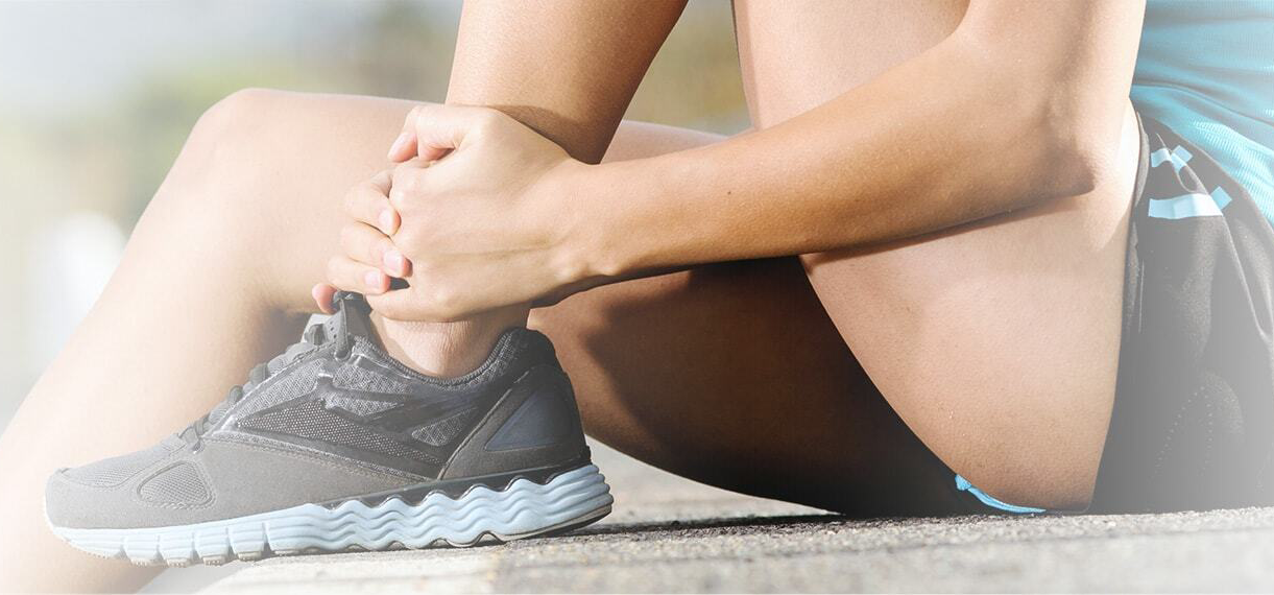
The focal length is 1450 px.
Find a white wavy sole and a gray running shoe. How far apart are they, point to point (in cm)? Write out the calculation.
White wavy sole: at (366, 523), depth ≈ 69.9 cm
Gray running shoe: at (347, 457), depth ≈ 70.6 cm
Difference across the image ≈ 3.2 cm
Depth difference = 70.6 - 69.9 = 0.7 cm
Distance = √(difference across the image² + depth difference²) = √(3.2² + 0.7²) = 3.3 cm
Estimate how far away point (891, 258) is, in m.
0.647
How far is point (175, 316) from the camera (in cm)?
78.8
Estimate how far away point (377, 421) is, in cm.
70.9
